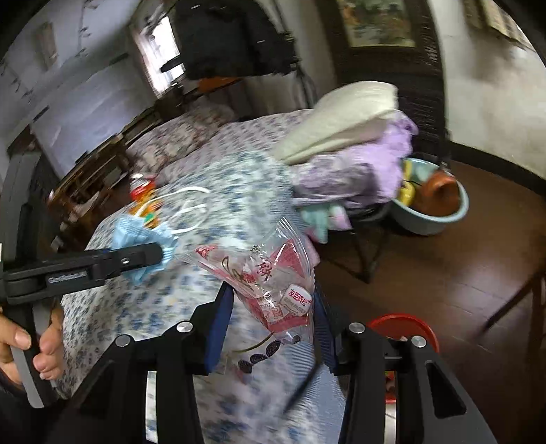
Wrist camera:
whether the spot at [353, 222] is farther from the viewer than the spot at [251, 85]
No
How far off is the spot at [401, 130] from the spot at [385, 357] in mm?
823 millimeters
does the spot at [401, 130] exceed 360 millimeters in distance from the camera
Yes
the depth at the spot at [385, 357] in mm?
60 millimeters
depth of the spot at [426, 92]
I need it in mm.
670 millimeters
